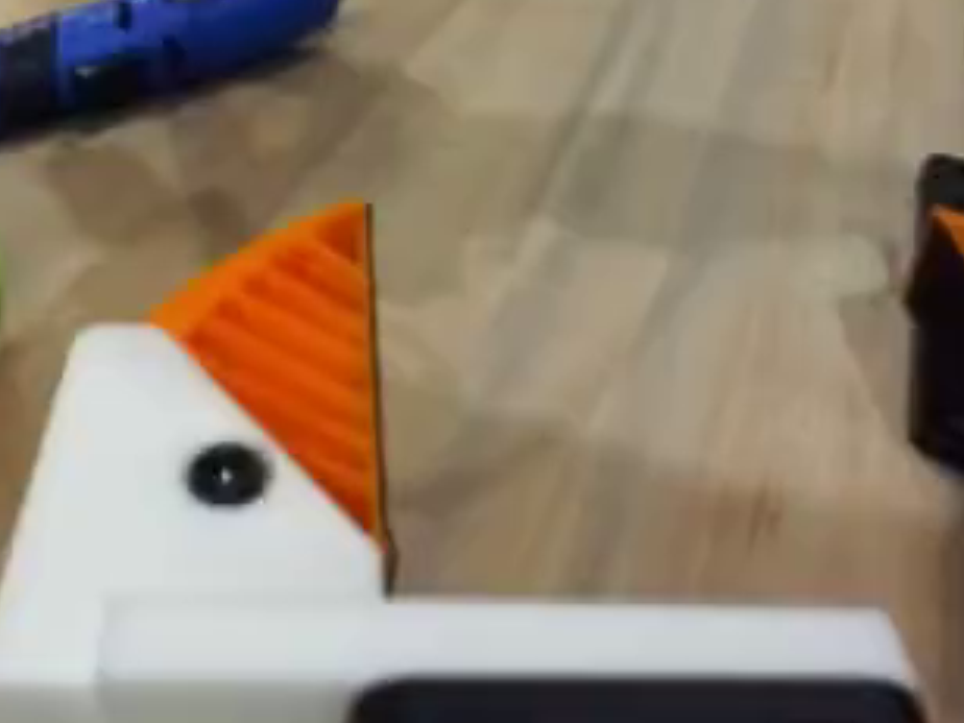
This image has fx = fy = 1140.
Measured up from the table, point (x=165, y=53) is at 26 mm.
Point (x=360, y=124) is 0 mm above the table.
